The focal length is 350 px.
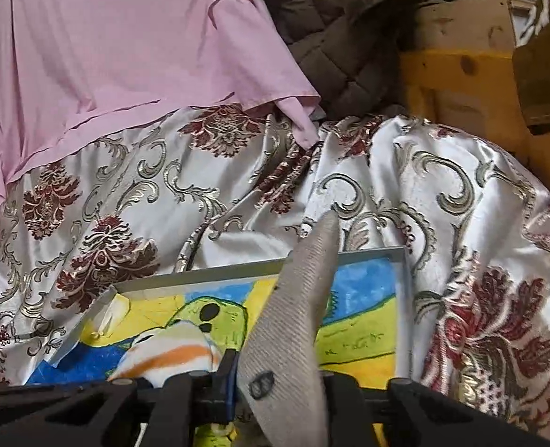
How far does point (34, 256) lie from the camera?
1.543 feet

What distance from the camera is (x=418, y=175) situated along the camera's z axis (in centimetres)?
30.0

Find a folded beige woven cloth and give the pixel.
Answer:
[293, 316]

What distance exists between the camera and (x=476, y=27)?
31.9cm

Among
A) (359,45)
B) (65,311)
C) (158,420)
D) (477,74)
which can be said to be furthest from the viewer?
(359,45)

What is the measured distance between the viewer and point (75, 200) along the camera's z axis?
53.9cm

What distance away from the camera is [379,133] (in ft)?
1.337

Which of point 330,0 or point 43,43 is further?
point 43,43

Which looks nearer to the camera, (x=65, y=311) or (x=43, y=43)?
(x=65, y=311)

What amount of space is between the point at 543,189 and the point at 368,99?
352 millimetres

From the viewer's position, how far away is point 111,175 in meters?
0.549

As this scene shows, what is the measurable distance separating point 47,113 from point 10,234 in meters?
0.451

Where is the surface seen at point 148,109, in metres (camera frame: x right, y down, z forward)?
(-0.257, -0.243, 0.664)

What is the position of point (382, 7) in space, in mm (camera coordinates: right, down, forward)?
(143, -294, 386)

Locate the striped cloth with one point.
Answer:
(171,348)

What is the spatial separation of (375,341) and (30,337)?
0.457 meters

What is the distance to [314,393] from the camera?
0.254 ft

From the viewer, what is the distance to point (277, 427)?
0.255 ft

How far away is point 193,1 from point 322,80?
496 millimetres
